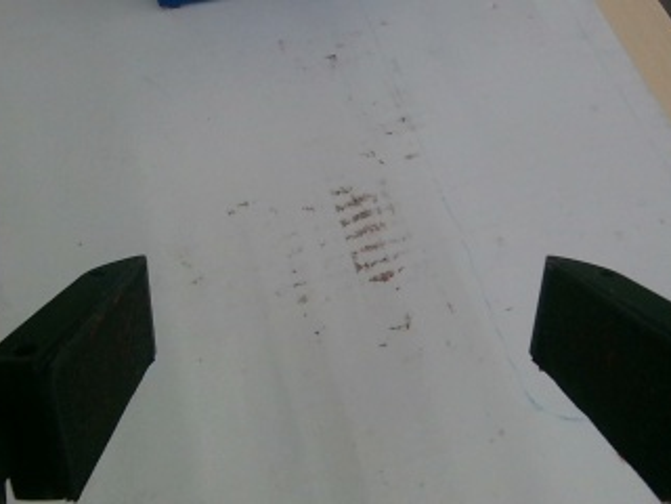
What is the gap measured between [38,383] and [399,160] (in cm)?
30.1

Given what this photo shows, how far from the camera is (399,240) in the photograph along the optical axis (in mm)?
313

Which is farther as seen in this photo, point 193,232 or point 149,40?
point 149,40

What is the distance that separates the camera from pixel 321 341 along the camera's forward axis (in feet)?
0.927

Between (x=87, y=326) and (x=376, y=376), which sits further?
(x=376, y=376)

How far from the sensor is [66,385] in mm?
62

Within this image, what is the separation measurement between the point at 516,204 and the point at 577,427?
5.86 inches

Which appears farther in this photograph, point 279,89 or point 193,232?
point 279,89

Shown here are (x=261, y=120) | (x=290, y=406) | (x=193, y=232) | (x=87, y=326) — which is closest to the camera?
(x=87, y=326)

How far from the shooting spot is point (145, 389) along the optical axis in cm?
25.9

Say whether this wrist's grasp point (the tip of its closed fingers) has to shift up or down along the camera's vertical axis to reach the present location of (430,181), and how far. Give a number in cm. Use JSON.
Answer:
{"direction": "up", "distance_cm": 5.6}

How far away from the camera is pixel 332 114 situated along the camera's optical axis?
1.115 feet

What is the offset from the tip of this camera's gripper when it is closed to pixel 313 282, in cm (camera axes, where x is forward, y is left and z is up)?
(18.2, 1.4, -1.3)

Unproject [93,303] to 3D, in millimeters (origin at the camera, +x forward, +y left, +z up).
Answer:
(73, 40, -9)

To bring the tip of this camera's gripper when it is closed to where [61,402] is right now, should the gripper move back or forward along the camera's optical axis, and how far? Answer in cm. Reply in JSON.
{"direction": "back", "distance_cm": 5.2}

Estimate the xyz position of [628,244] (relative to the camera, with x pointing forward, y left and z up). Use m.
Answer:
(0.336, -0.205, 0.005)

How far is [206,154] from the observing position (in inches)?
12.42

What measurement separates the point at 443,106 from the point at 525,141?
6.7 cm

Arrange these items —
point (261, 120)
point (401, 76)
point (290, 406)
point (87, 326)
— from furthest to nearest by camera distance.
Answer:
point (401, 76) → point (261, 120) → point (290, 406) → point (87, 326)

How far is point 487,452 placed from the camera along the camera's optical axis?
0.902 feet

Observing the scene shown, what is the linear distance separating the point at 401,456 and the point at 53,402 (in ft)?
0.792

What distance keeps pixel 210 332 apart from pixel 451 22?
0.317m

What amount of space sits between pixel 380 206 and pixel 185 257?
0.446 feet

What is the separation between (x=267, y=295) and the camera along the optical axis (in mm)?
288

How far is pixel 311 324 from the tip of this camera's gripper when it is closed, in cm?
17.8

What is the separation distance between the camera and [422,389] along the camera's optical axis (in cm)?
28.2

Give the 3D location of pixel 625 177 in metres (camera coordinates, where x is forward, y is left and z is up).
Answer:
(0.356, -0.215, 0.056)
